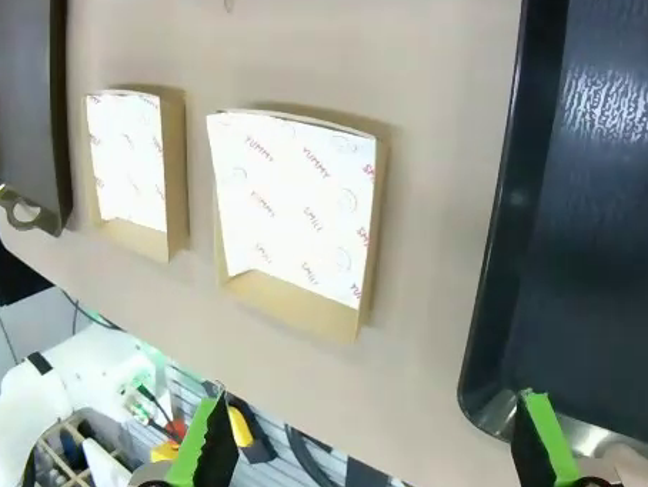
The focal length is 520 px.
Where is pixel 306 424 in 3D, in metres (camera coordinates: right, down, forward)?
(-0.018, 0.162, 0.445)

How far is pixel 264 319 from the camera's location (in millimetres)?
432

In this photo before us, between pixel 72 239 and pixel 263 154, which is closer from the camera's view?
pixel 263 154

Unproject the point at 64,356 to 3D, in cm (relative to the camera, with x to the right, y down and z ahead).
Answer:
(-42.4, 17.8, 75.6)

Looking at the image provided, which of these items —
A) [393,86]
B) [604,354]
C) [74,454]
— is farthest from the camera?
[74,454]

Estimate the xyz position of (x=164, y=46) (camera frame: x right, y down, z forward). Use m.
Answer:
(-0.138, -0.169, 0.409)

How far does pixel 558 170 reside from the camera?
0.839 ft

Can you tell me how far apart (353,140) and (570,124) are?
13.2 cm

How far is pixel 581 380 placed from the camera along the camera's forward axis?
0.917 feet

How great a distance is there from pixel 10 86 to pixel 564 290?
71.3cm

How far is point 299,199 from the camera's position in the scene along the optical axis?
14.58 inches

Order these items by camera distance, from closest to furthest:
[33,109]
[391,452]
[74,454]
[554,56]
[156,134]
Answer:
[554,56] < [391,452] < [156,134] < [33,109] < [74,454]

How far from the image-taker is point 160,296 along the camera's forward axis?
0.516m

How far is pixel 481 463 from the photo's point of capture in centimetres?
34.7

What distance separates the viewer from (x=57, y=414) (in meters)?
0.724

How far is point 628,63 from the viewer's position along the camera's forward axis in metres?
0.218

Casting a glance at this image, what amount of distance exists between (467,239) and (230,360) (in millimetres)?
272

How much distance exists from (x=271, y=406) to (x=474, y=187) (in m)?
0.287

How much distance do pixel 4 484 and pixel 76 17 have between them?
63.7 cm

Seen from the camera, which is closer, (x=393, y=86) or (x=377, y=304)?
(x=393, y=86)

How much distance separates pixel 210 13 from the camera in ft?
1.217

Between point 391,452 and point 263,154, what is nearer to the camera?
point 263,154

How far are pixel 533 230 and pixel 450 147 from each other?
69 millimetres
